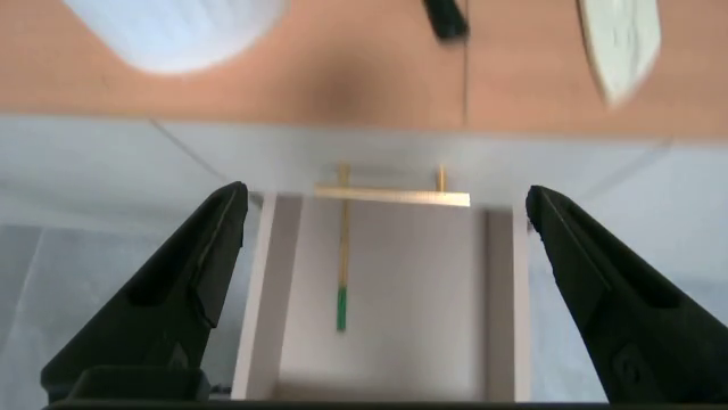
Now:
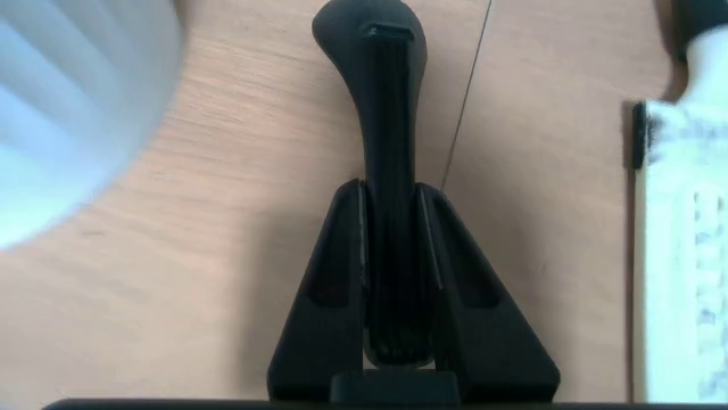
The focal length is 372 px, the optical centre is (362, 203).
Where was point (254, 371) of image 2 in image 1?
[385, 97]
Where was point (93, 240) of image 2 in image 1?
[271, 55]
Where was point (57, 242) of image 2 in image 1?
[250, 61]
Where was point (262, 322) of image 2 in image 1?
[381, 74]
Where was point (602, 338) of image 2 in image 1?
[569, 40]
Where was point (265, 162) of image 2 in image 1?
out of view
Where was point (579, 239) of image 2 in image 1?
out of view
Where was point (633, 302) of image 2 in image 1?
[583, 18]
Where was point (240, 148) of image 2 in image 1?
out of view
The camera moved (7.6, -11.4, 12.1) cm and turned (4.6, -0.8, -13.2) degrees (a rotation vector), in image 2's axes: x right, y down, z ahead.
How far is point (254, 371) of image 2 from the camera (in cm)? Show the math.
Same point in image 1: (385, 97)
Lens distortion: small
Without the rotation = (385, 97) rotated by (-4.6, 0.8, 13.2) degrees = (410, 137)
Shift in y = 137 - 371 = -234 px
Pixels from centre = 137 - 203 = -66 px
Depth = (focal length * move down - pixels from centre * move ahead) / shift = (372 * (-11.4) - (-66) * 12.1) / (-234) = (-4240.8 - (-798.6)) / (-234) = -3442.2 / (-234) = 14.7 cm
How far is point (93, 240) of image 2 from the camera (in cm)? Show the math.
Same point in image 1: (271, 55)
Lens distortion: small
Without the rotation = (271, 55) rotated by (-4.6, 0.8, 13.2) degrees = (311, 73)
Shift in x = 311 - 93 = 218 px
Pixels from centre = 311 - 362 = -51 px
Depth = (focal length * move right - pixels from centre * move ahead) / shift = (372 * 7.6 - (-51) * 12.1) / 218 = (2827.2 - (-617.1)) / 218 = 3444.3 / 218 = 15.8 cm
